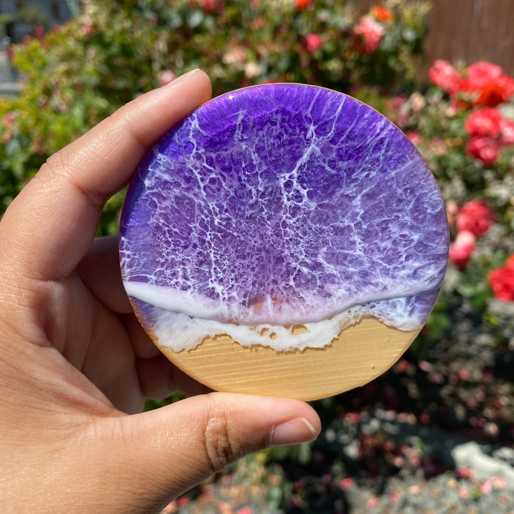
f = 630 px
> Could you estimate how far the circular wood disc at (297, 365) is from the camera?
About 18.7 centimeters.
